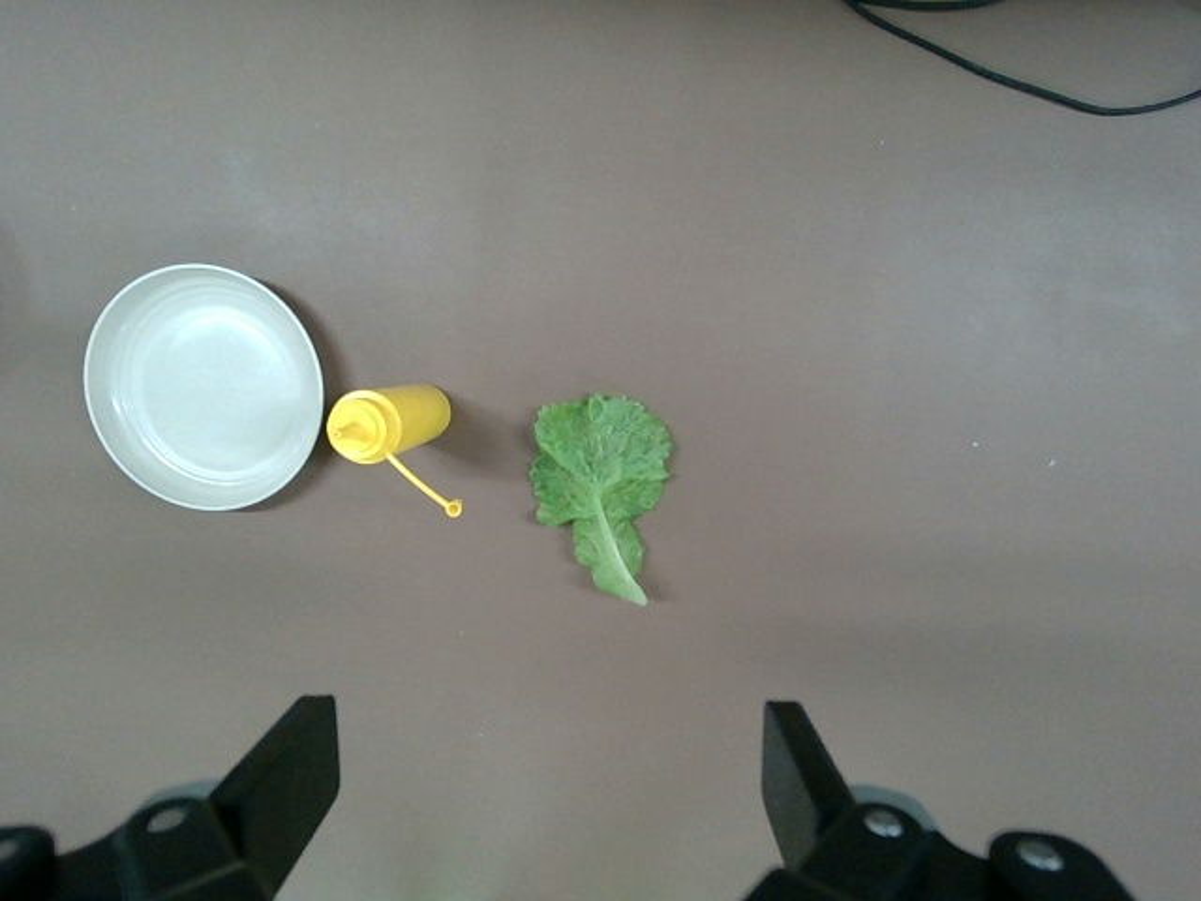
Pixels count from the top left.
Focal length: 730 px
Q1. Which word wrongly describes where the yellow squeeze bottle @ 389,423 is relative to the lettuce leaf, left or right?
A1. right

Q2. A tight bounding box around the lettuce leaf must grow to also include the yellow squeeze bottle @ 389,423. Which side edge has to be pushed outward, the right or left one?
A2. left

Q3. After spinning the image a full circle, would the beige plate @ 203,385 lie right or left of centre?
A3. left

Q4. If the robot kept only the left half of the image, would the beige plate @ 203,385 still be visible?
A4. yes

